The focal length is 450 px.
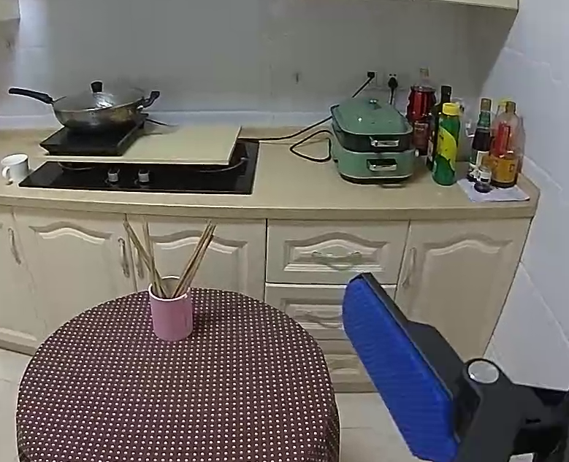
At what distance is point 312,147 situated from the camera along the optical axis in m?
1.563

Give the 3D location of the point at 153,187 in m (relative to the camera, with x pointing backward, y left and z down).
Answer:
(-1.248, 0.374, -0.124)

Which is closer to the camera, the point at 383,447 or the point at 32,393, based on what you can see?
the point at 32,393

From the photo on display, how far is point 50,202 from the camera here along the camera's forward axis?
118.0 cm

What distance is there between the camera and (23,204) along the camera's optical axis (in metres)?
1.195

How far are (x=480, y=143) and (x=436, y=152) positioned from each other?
0.142 metres

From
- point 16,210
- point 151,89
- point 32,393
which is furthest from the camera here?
point 151,89

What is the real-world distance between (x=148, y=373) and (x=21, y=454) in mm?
286

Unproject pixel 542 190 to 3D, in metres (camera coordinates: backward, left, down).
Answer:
(-1.121, -0.739, -0.076)

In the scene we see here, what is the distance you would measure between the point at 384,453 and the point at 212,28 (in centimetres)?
156.7

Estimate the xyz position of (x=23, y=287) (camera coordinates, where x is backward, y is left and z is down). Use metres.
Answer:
(-1.367, 0.884, 0.226)

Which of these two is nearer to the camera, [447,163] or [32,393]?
[32,393]

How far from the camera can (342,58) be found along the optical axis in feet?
4.940

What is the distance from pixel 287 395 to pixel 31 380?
0.459 metres

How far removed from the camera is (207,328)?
88.7 cm

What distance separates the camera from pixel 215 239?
1233 millimetres

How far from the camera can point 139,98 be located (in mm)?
1323

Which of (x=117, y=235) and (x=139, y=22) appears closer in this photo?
(x=117, y=235)

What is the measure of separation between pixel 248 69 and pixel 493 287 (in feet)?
3.679

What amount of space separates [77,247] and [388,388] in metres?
1.327

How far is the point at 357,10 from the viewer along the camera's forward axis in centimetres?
141.7

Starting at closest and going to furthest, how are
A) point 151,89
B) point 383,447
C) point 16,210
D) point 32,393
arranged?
point 32,393
point 16,210
point 383,447
point 151,89

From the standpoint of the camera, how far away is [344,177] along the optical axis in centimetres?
132.2
